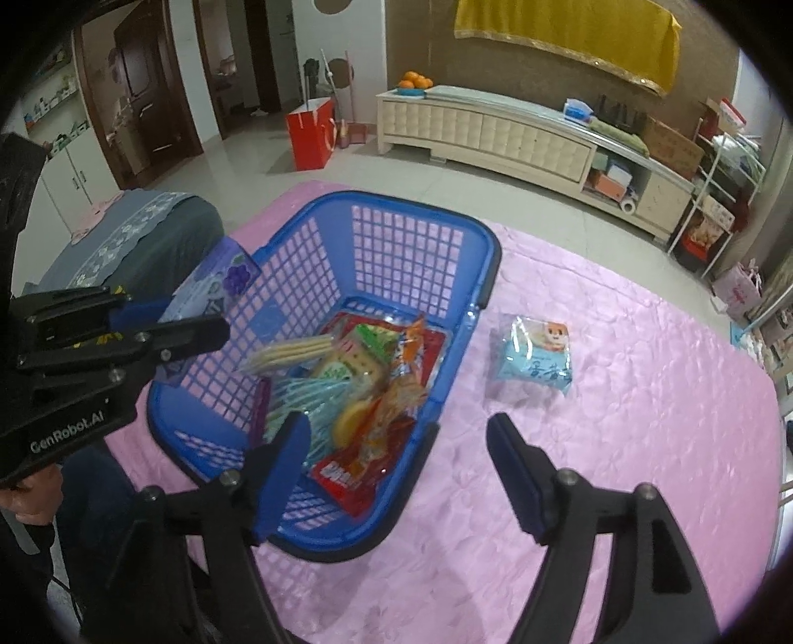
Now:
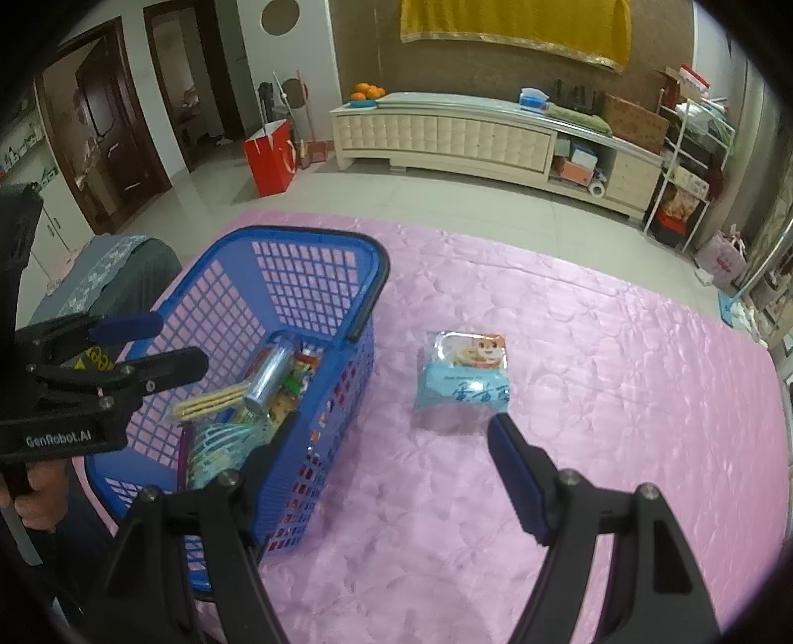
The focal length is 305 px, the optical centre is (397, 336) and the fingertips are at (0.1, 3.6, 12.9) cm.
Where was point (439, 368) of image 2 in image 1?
[515, 346]
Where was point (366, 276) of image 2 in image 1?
[483, 256]
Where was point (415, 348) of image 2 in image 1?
[487, 328]
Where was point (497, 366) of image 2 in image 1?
[562, 351]
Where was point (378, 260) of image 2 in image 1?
[493, 243]
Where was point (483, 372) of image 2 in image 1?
[552, 354]
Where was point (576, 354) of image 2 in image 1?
[617, 352]
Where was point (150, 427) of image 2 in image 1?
[222, 377]
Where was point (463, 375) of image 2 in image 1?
[535, 354]
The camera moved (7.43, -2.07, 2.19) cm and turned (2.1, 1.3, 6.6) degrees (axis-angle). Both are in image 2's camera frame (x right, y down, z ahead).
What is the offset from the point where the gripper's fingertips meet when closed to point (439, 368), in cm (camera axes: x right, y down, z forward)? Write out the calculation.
In image 1: (515, 346)
Lens distortion: too large to triangulate
Depth by eye ≈ 26.0 cm
Right of the camera = (x − centre x) × depth / focal length = (439 − 397) × 26.0 / 305 = 3.6 cm
Down from the camera = (y − centre y) × depth / focal length = (368 − 336) × 26.0 / 305 = 2.7 cm
Offset = (right, down, depth) − fingertips = (3.6, 2.7, 26.0) − (0.1, 3.6, 12.9) = (3.5, -0.9, 13.1) cm
If I closed now, would that point be between the fingertips? no
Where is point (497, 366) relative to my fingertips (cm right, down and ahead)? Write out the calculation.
In image 1: (562, 351)
Lens distortion: too large to triangulate
Depth by eye ≈ 25.8 cm
Right of the camera ≈ 8.8 cm
Down from the camera ≈ 2.7 cm
Offset = (right, down, depth) − fingertips = (8.8, 2.7, 25.8) − (0.1, 3.6, 12.9) = (8.7, -0.9, 12.9) cm
If I closed now, would that point be between the fingertips? no
